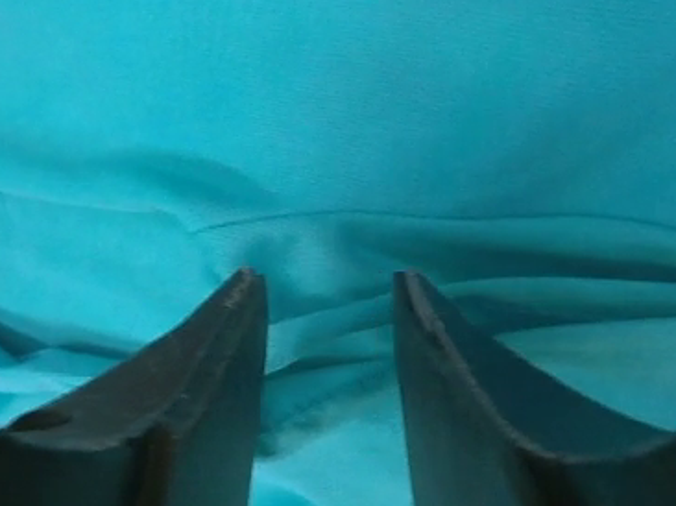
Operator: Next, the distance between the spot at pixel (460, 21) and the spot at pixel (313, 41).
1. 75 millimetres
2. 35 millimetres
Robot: 2. 35 millimetres
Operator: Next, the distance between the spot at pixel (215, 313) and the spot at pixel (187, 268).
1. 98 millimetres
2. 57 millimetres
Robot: 1. 98 millimetres
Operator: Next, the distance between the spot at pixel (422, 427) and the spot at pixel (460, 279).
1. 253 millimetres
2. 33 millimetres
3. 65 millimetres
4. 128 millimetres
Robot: 3. 65 millimetres
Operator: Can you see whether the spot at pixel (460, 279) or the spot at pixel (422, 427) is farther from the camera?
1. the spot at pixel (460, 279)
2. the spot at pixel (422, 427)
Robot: 1. the spot at pixel (460, 279)
